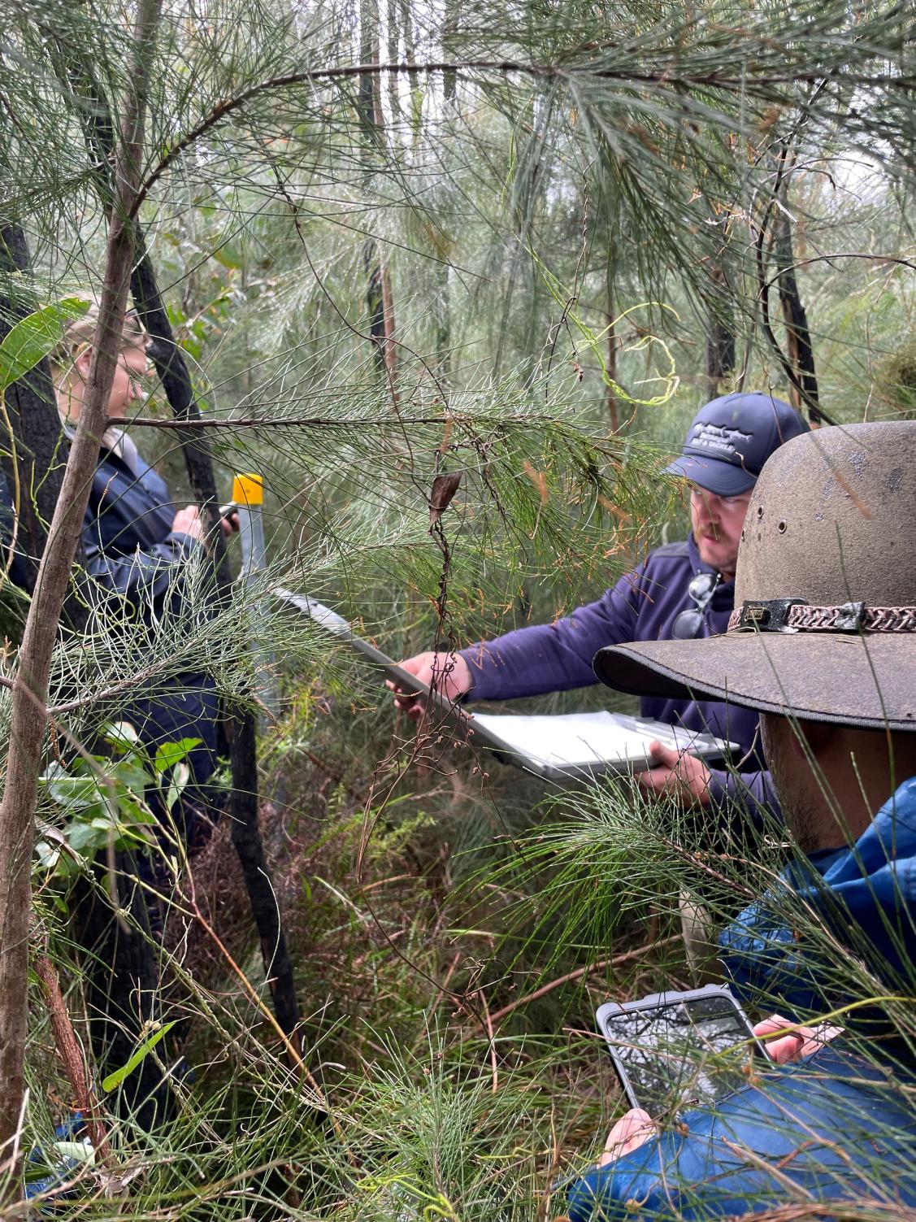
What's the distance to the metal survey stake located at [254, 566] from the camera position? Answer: 274 centimeters.
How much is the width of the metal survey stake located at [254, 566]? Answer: 5 centimeters.
